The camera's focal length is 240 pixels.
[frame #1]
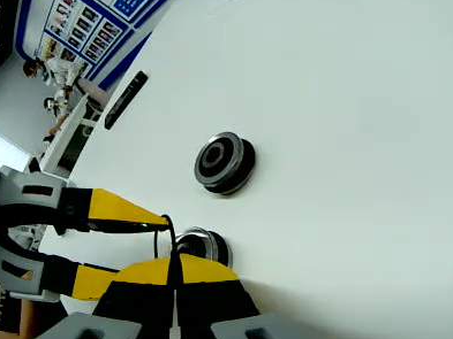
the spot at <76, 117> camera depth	1.729 m
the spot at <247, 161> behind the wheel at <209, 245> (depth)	0.027 m
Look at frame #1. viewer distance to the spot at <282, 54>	0.207 m
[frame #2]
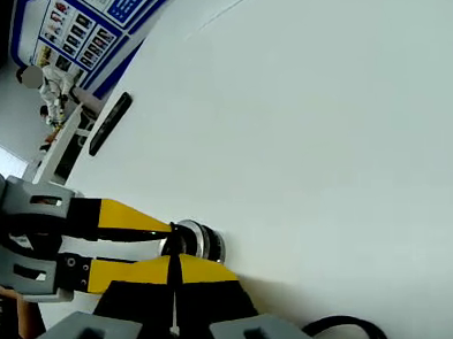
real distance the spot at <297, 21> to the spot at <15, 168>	4.335 m
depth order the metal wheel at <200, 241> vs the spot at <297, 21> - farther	the spot at <297, 21>
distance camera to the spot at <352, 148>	0.117 m
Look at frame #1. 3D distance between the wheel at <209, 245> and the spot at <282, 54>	0.177 m
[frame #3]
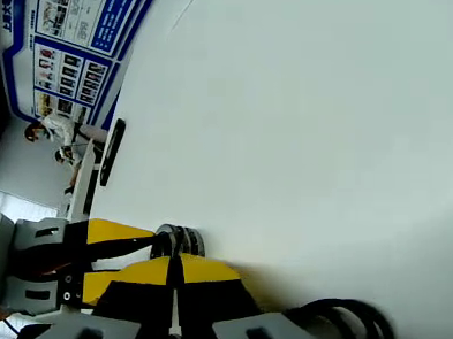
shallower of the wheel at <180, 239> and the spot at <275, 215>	the spot at <275, 215>
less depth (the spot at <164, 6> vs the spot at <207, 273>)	the spot at <207, 273>
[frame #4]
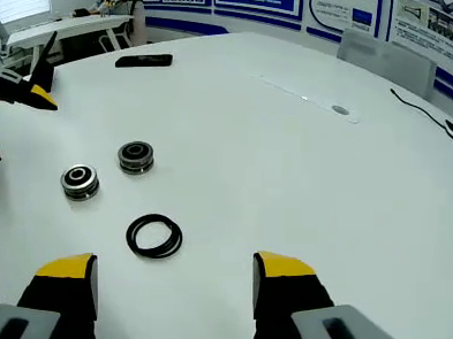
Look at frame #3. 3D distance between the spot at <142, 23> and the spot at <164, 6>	1.875 m
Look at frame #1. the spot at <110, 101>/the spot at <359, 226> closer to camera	the spot at <359, 226>
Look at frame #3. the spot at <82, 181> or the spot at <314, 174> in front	the spot at <314, 174>
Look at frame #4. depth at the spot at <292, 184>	0.285 m
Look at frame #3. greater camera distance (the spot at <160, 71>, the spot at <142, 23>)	the spot at <142, 23>
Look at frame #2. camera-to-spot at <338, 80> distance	0.141 m
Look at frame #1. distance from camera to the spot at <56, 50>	2.701 m
